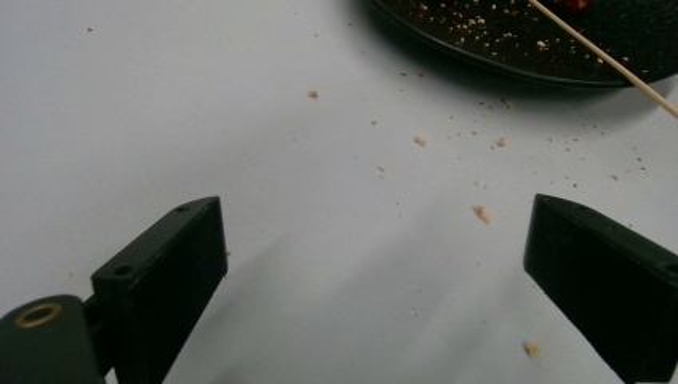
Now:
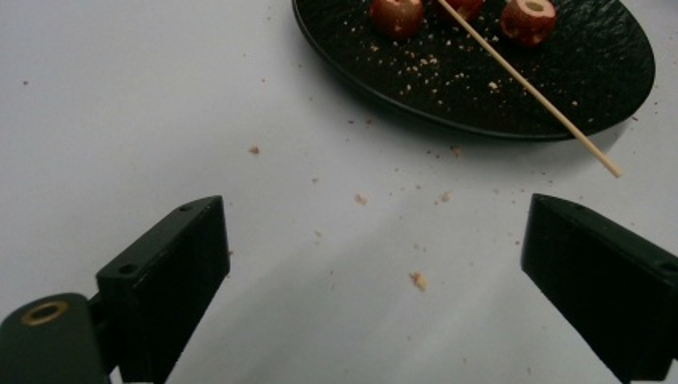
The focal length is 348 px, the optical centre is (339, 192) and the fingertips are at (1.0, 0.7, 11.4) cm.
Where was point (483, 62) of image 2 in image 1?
[529, 25]
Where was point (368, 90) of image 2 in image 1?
[423, 35]
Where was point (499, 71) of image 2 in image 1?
[546, 31]
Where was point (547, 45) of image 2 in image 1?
[590, 11]
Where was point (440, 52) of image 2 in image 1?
[486, 14]
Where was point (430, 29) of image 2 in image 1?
out of view
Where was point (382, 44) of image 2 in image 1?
[431, 4]
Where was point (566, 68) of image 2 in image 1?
[612, 31]
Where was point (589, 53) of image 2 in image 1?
[633, 18]
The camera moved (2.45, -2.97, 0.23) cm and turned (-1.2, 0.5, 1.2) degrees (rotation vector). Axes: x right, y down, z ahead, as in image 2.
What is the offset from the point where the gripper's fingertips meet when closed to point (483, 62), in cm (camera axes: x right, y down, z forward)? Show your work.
Same point in image 1: (529, 25)
Lens distortion: small
Corrected for the turn = (529, 25) rotated by (1.2, -0.5, -1.2) degrees = (523, 13)
Parallax in y = 13 − 62 = -49 px
Pixels from centre = 13 − 192 = -179 px
Depth = (focal length × move down − pixels from centre × move ahead) / parallax = (348 × (-2.97) − (-179) × 0.23) / (-49) = (-1033.56 − (-41.17)) / (-49) = -992.39 / (-49) = 20.3 cm
Right of the camera = (x − centre x) × depth / focal length = (483 − 339) × 20.3 / 348 = 8.4 cm
Down from the camera = (y − centre y) × depth / focal length = (62 − 192) × 20.3 / 348 = -7.6 cm
Offset = (right, down, depth) − fingertips = (8.4, -7.6, 20.3) − (1.0, 0.7, 11.4) = (7.4, -8.3, 8.9) cm
Is that point where the fingertips would close? no
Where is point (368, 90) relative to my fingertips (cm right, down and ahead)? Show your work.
Same point in image 1: (423, 35)
Lens distortion: small
Corrected for the turn = (423, 35) rotated by (1.2, -0.5, -1.2) degrees = (417, 25)
Parallax in y = 25 − 90 = -65 px
Pixels from centre = 25 − 192 = -167 px
Depth = (focal length × move down − pixels from centre × move ahead) / parallax = (348 × (-2.97) − (-167) × 0.23) / (-65) = (-1033.56 − (-38.41)) / (-65) = -995.15 / (-65) = 15.3 cm
Right of the camera = (x − centre x) × depth / focal length = (368 − 339) × 15.3 / 348 = 1.3 cm
Down from the camera = (y − centre y) × depth / focal length = (90 − 192) × 15.3 / 348 = -4.5 cm
Offset = (right, down, depth) − fingertips = (1.3, -4.5, 15.3) − (1.0, 0.7, 11.4) = (0.3, -5.2, 3.9) cm
Is that point where the fingertips would close? no
